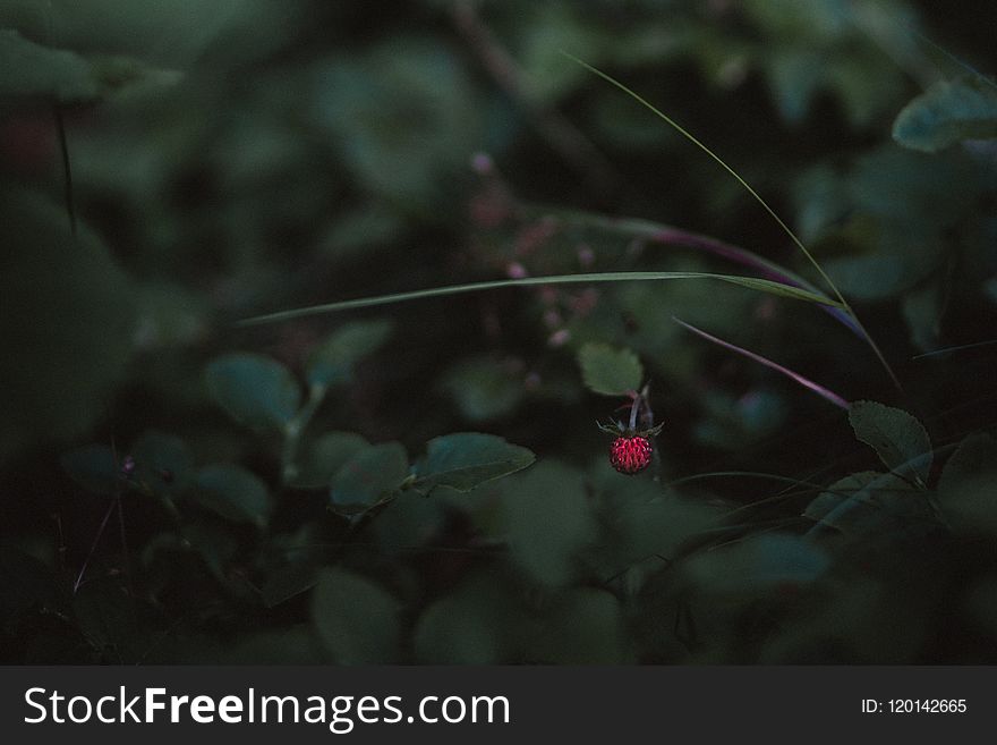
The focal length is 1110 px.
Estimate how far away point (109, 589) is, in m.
0.228
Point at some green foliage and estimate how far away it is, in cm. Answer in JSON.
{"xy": [468, 462], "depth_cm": 23.3}
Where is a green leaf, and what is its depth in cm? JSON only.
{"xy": [547, 521], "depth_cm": 20.2}
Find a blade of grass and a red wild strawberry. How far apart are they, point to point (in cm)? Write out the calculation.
Blade of grass: pixel (547, 281), depth: about 23.7 cm
Red wild strawberry: pixel (633, 437), depth: about 24.6 cm
Gap across the image: about 3.9 cm
Depth gap = 24.6 - 23.7 = 0.9 cm
Straight-line distance = sqrt(gap across the image^2 + depth gap^2) = sqrt(3.9^2 + 0.9^2) = 4.0 cm
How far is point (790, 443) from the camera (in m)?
0.272
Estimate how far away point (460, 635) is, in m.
0.205
